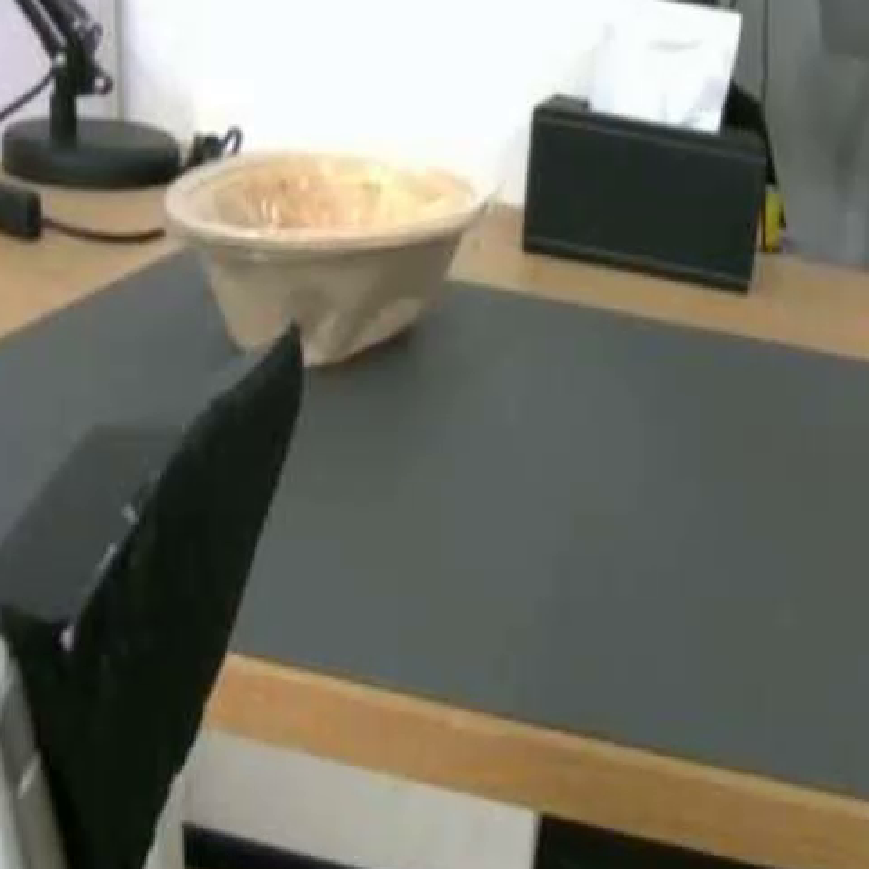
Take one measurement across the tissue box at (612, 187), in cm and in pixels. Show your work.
Actual size ≈ 19.2 cm
Edge pixels: (530, 172), (760, 214)
Size in pixels = √((760 − 530)² + (214 − 172)²) = 234 px
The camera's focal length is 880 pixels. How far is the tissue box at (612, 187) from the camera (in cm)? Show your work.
Depth = focal length × actual size / size in pixels = 880 × 19.2 / 234 = 72.2 cm
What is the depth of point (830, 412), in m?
0.540
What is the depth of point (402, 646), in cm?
31.5
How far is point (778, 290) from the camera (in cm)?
75.6
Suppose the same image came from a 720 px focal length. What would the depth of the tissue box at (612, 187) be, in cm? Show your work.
Depth = focal length × actual size / size in pixels = 720 × 19.2 / 234 = 59.1 cm
